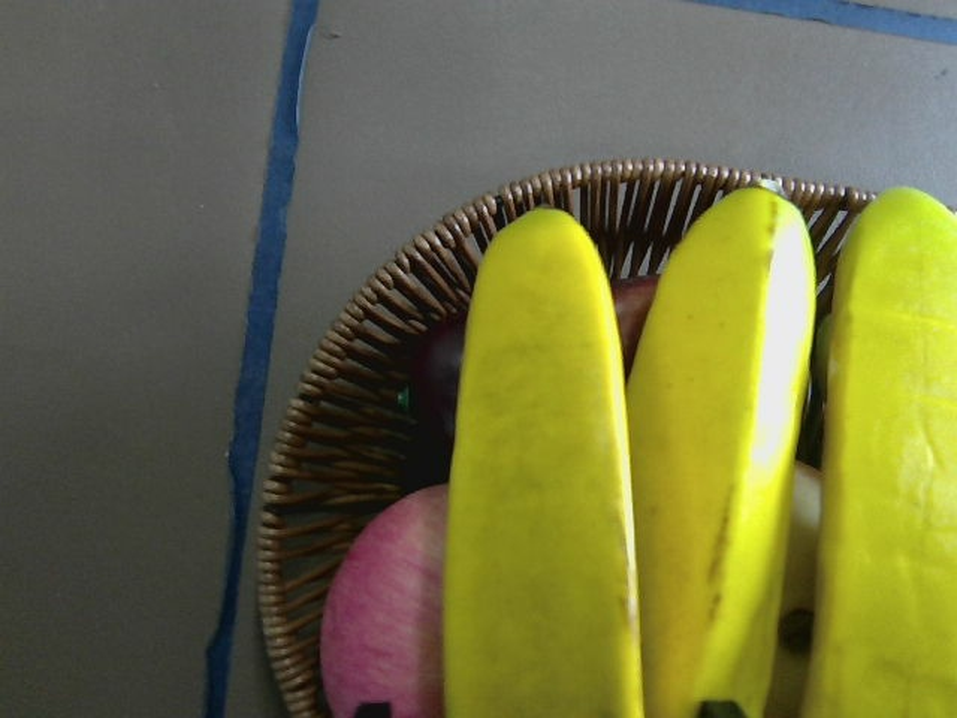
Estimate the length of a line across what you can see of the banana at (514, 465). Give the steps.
Physical size ~ 3.8 cm
Endpoints: (451, 468), (628, 461)
Size in pixels = sqrt((628 - 451)**2 + (468 - 461)**2) = 177 px
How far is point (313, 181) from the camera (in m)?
0.25
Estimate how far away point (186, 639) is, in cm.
23.8
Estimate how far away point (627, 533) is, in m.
0.14
